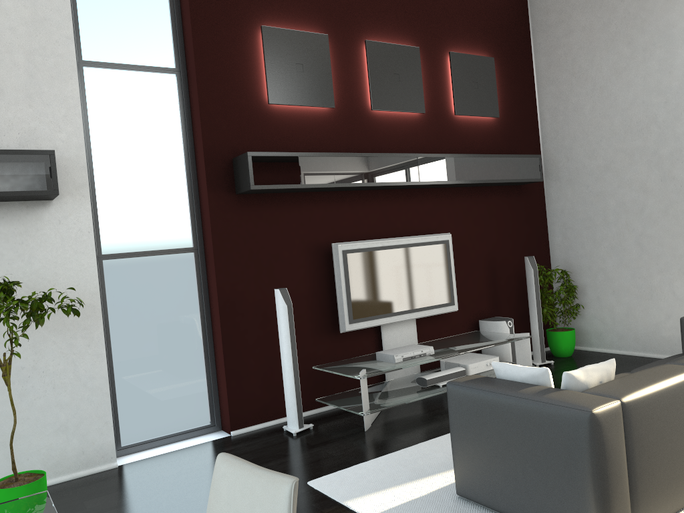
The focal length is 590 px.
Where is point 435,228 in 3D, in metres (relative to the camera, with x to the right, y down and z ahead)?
(0.97, -0.30, 6.18)

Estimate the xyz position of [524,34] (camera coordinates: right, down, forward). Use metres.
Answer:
(2.18, -2.65, 7.07)

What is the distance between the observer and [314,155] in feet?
16.6

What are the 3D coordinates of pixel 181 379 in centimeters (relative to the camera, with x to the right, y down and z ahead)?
(-132, 101, 488)

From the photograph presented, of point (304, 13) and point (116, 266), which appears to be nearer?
point (116, 266)

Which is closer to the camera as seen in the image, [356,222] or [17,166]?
[17,166]

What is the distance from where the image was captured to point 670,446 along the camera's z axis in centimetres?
284

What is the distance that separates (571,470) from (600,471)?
0.39 feet

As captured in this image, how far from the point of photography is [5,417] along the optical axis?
4.00 metres

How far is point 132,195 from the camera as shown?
4721mm

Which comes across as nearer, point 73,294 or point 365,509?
point 365,509

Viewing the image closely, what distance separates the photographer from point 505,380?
3160 millimetres

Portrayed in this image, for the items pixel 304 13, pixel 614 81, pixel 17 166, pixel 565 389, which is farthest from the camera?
pixel 614 81

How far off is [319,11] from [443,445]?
13.0ft

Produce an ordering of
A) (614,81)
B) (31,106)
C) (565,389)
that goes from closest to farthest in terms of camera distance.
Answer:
1. (565,389)
2. (31,106)
3. (614,81)

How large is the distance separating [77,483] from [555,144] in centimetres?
595

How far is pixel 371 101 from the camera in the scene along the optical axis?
5723 millimetres

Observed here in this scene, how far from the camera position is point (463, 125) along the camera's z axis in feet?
21.2

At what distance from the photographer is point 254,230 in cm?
505

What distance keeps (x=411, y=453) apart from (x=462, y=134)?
369cm

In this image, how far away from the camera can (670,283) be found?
5.99 m

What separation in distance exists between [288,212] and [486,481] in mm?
2942

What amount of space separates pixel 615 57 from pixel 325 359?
4.40 metres
